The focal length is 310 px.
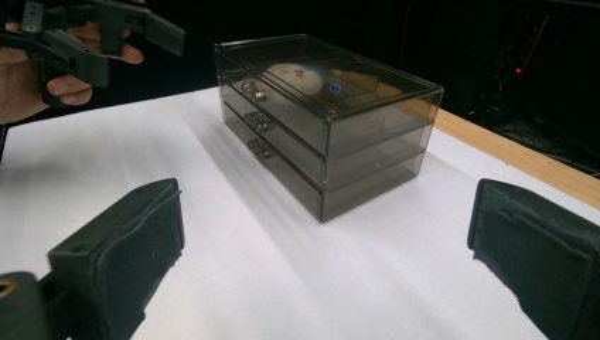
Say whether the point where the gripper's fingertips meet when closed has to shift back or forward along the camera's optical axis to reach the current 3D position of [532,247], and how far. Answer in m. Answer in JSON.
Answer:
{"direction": "back", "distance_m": 0.041}

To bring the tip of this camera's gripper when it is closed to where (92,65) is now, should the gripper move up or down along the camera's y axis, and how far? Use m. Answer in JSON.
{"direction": "up", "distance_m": 0.085}

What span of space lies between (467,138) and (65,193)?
497 mm

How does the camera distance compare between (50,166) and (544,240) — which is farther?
(50,166)

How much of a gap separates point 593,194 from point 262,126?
36.2cm

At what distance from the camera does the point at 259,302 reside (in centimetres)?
22.0

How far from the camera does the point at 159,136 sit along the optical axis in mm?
401

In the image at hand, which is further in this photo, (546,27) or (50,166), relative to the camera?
(546,27)

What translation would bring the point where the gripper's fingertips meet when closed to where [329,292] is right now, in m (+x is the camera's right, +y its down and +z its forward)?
(0.013, 0.084, 0.114)

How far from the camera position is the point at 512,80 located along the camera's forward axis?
1.716 metres

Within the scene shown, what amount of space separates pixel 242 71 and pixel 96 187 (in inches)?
7.67

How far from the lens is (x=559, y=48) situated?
154.9 centimetres

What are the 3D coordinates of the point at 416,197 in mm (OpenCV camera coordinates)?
(119, 28, 312)

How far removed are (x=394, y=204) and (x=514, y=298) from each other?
0.118 m

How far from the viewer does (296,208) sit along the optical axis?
0.297 metres

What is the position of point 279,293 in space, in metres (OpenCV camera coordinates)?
(-0.015, 0.091, 0.226)

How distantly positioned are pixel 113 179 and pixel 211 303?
197 millimetres

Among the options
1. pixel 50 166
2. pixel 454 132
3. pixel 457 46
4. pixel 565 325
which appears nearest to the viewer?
pixel 565 325

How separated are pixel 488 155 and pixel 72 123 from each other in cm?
55.0

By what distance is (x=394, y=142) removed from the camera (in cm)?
27.8

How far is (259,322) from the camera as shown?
0.684ft

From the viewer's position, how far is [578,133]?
155.1 centimetres

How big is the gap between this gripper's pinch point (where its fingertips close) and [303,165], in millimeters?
165

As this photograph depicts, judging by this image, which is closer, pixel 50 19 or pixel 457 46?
pixel 50 19

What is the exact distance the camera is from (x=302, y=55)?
426 millimetres

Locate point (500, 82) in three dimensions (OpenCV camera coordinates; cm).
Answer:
(109.5, -47.4, 166.6)

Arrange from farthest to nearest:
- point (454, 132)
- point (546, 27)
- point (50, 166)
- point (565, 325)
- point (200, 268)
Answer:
point (546, 27) → point (454, 132) → point (50, 166) → point (200, 268) → point (565, 325)
